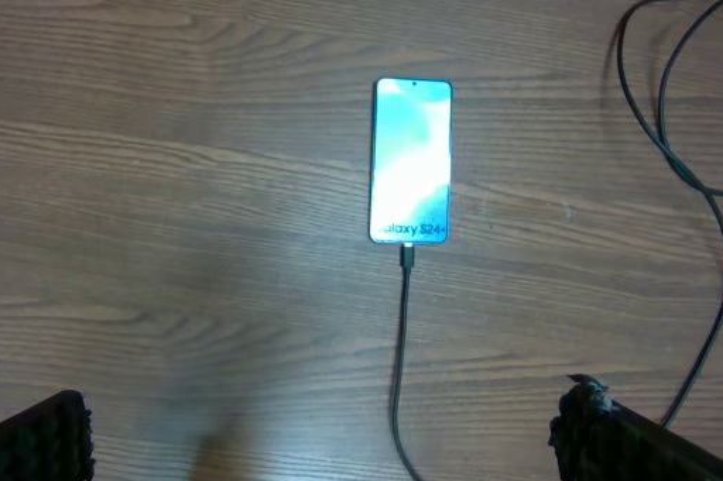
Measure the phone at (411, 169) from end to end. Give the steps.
Real size: about 15.5 cm
Edge pixels: (409, 241), (414, 79)
Apparent size = sqrt((414 - 409)^2 + (241 - 79)^2) = 162 px
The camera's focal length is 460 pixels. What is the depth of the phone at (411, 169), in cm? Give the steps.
Depth = focal length * real size / apparent size = 460 * 15.5 / 162 = 44.0 cm
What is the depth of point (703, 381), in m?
0.467
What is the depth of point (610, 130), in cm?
46.0
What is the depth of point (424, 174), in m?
0.439
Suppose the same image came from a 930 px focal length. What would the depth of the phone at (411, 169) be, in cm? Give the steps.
Depth = focal length * real size / apparent size = 930 * 15.5 / 162 = 89.0 cm
